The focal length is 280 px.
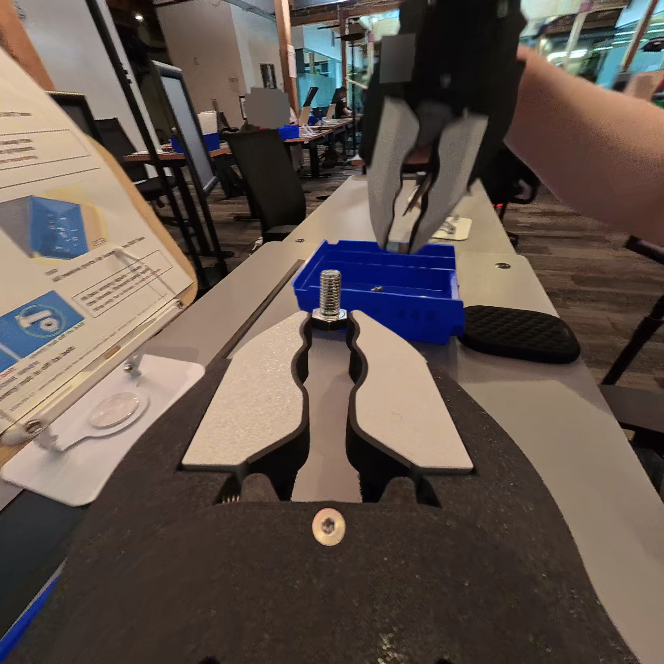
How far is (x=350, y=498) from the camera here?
0.306 metres

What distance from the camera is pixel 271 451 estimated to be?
0.066m

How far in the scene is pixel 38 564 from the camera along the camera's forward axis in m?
0.276

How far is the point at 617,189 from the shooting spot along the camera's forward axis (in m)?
0.274

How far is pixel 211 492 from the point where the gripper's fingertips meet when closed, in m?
0.099

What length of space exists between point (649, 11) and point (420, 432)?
786.5 cm

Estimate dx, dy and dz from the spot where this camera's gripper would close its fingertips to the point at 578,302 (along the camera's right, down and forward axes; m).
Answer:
(1.518, -0.176, 1.569)

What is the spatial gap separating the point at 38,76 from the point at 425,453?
10.734 feet

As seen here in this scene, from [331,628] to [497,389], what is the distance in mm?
446

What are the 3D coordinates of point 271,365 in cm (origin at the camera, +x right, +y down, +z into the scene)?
(-2.0, 1.1, 9.3)

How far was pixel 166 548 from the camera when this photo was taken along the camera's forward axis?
4.6 centimetres

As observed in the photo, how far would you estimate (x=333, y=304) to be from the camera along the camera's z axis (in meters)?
0.127

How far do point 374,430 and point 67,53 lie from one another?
6.049 meters

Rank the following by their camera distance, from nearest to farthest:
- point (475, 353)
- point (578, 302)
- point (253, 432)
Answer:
point (253, 432) → point (475, 353) → point (578, 302)

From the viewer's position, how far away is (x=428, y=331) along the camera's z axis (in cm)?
47.4

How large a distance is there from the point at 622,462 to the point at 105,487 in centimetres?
47.6

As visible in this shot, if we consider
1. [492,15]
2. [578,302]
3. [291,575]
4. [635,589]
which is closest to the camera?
[291,575]

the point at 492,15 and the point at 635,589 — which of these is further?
the point at 635,589

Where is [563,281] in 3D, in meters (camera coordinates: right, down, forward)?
(1.575, -0.345, 1.897)

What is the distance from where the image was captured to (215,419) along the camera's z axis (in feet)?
0.240

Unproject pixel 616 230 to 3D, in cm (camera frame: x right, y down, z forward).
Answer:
(253.9, -91.0, 249.0)

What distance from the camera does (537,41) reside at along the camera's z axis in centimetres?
482.9

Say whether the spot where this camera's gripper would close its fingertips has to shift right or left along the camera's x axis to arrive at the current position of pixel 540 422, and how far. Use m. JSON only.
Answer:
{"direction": "right", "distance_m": 0.274}

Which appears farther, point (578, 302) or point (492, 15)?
point (578, 302)

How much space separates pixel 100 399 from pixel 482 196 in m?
1.536

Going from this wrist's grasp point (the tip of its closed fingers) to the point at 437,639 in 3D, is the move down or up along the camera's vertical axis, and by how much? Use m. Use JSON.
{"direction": "down", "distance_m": 0.050}

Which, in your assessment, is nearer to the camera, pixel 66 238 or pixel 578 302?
pixel 66 238
